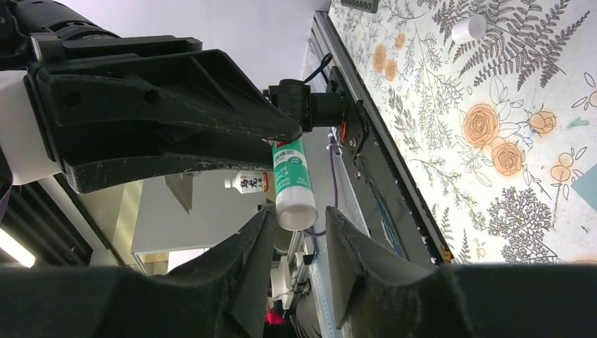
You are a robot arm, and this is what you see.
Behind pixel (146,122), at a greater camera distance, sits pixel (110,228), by 3478 millimeters.
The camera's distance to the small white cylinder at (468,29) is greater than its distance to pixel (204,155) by 75 millimeters.
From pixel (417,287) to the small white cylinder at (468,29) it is 291 millimeters.
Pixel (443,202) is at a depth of 327 millimeters.
